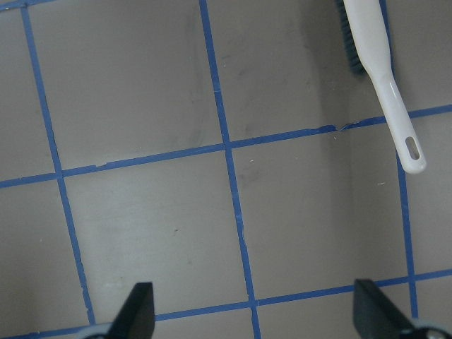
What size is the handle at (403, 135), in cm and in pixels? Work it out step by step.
Physical size: about 12.0 cm
Endpoints: (383, 76), (417, 172)
Size in pixels = sqrt((417 - 383)^2 + (172 - 76)^2) = 102 px
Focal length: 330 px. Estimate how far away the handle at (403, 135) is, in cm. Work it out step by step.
Depth = focal length * physical size / size in pixels = 330 * 12.0 / 102 = 38.8 cm
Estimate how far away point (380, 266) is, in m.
0.482
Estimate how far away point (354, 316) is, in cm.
14.7
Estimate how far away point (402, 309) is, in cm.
49.0
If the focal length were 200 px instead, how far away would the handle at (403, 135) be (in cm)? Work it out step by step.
Depth = focal length * physical size / size in pixels = 200 * 12.0 / 102 = 23.5 cm
